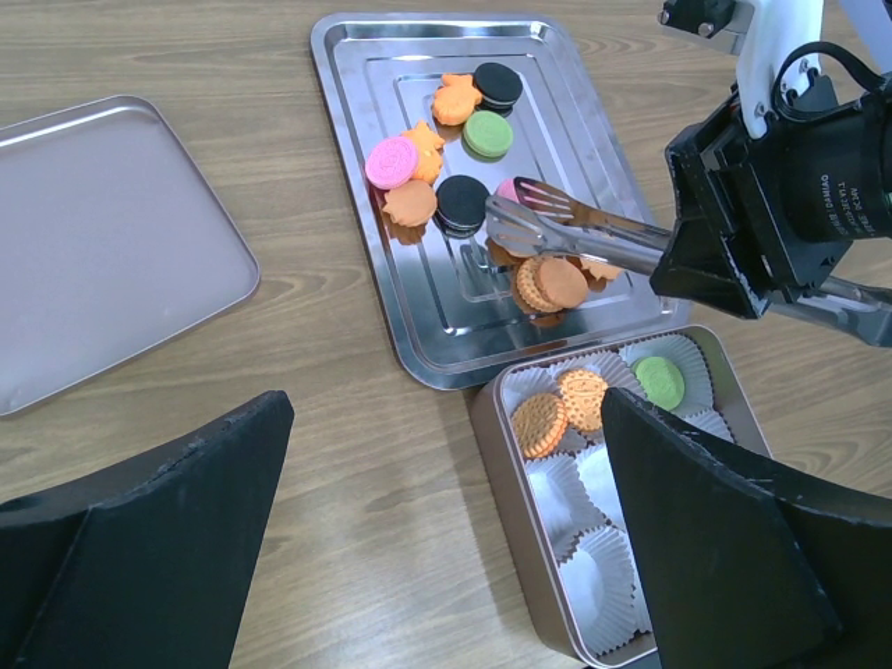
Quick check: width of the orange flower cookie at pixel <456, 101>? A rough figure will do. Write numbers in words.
Four centimetres.
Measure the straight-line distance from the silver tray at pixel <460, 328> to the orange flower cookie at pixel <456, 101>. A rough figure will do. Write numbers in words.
Twenty centimetres.
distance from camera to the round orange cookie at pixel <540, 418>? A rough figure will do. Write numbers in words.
Thirty-seven centimetres.
